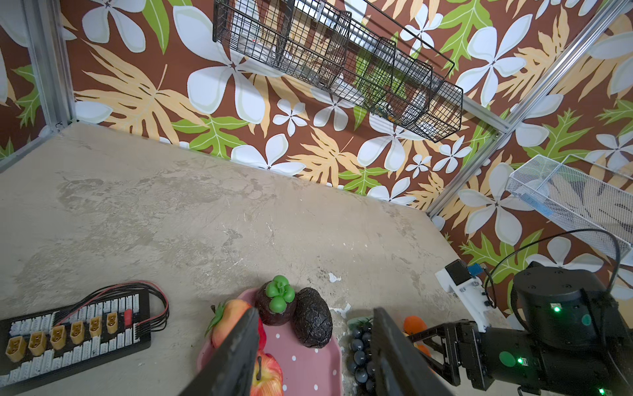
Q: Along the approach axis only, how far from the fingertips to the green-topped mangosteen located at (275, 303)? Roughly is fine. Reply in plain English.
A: The approach depth from the fingertips to the green-topped mangosteen located at (275, 303) is about 6in.
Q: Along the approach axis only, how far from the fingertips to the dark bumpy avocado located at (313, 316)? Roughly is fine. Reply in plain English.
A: The approach depth from the fingertips to the dark bumpy avocado located at (313, 316) is about 6in.
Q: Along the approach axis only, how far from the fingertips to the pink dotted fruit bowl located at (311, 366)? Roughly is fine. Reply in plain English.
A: The approach depth from the fingertips to the pink dotted fruit bowl located at (311, 366) is about 5in.
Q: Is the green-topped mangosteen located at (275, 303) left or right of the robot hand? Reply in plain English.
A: To bring the tool in line with the green-topped mangosteen located at (275, 303), nudge it left.
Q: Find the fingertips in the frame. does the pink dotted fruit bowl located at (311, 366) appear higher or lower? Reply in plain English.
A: The pink dotted fruit bowl located at (311, 366) is lower in the frame.
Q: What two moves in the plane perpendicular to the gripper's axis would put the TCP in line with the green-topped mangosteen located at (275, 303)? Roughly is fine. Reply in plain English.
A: To line the gripper up with the green-topped mangosteen located at (275, 303) in its own frame, it should move 2in to the left and 7in down.
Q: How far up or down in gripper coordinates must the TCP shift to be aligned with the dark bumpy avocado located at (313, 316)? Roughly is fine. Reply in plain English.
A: The TCP, moving up or down in gripper coordinates to center on the dark bumpy avocado located at (313, 316), needs to go 8in down.
